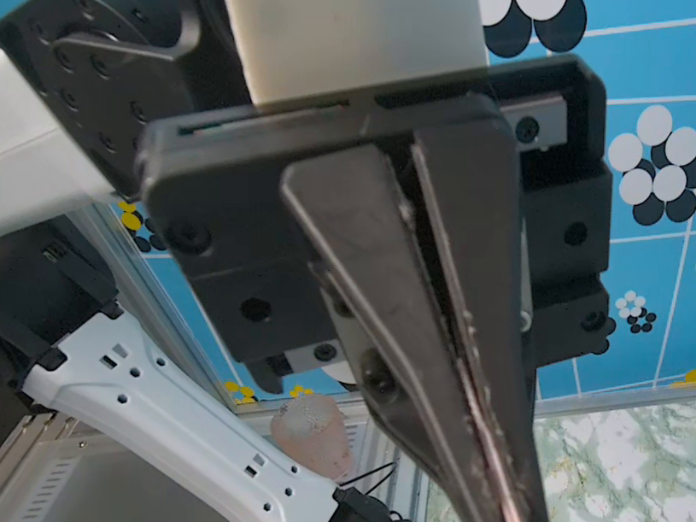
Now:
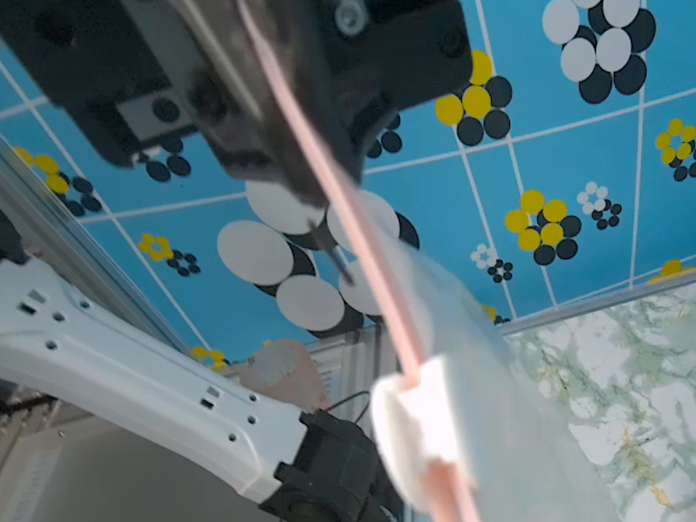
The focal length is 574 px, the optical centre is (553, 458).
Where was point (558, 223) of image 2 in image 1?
hidden
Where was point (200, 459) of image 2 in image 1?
[229, 515]
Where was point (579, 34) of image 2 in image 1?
[640, 166]
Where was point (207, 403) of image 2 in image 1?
[251, 470]
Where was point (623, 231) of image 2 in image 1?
[654, 337]
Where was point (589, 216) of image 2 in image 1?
[625, 320]
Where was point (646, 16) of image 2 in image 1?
out of view
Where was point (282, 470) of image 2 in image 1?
out of view
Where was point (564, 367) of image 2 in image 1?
[583, 461]
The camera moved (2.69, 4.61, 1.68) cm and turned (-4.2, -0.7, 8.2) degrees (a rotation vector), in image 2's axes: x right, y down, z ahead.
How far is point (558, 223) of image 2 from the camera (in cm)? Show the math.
Same point in image 1: hidden, so can't triangulate
Depth by eye ~ 67.9 cm
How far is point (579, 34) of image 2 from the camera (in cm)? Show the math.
Same point in image 1: (640, 166)
Lens distortion: small, but non-square pixels can throw off triangulation
Depth by eye ~ 54.0 cm
